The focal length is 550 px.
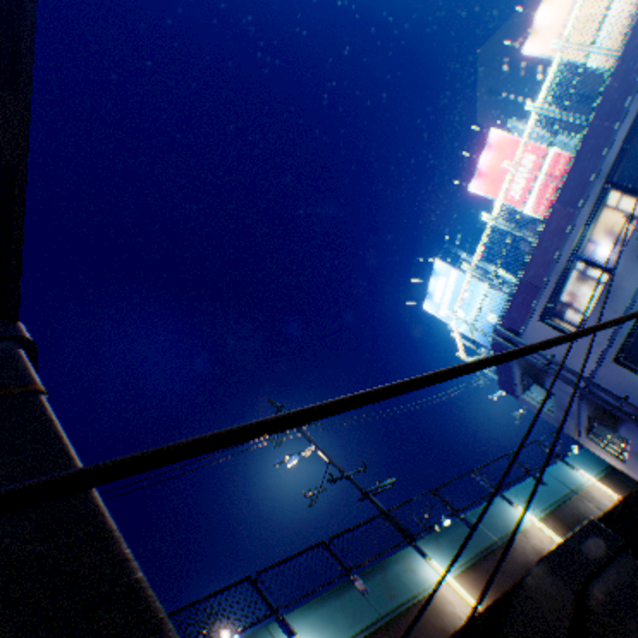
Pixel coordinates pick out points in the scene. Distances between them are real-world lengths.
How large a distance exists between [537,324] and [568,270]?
7.48 ft

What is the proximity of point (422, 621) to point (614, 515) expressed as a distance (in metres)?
13.0

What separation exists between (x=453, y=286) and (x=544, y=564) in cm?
1263

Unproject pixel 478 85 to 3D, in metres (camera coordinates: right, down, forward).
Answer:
(21.99, -31.91, 75.32)

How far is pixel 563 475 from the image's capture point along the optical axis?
2222 centimetres

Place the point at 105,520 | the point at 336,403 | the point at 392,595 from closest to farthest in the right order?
the point at 336,403
the point at 105,520
the point at 392,595

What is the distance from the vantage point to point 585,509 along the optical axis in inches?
809

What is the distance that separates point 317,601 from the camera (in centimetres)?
1384

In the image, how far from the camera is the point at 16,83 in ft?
55.7

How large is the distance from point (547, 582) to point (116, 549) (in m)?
12.1

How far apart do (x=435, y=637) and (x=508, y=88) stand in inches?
2883

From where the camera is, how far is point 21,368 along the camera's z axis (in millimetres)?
17951

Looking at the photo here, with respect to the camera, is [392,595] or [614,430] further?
[614,430]

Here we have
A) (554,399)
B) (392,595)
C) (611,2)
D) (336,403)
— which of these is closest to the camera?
(336,403)

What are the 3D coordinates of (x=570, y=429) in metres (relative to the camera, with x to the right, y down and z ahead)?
(10.36, 4.57, 22.51)

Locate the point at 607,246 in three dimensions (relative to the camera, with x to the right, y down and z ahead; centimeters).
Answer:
(1030, -254, 1947)

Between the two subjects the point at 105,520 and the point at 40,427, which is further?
the point at 40,427

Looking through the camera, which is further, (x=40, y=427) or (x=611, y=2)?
(x=611, y=2)

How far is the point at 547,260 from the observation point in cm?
2052

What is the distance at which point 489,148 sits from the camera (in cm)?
2388

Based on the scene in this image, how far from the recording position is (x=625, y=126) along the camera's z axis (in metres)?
18.2

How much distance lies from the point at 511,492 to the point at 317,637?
10.3 meters

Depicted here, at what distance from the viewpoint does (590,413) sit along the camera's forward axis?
2011 centimetres
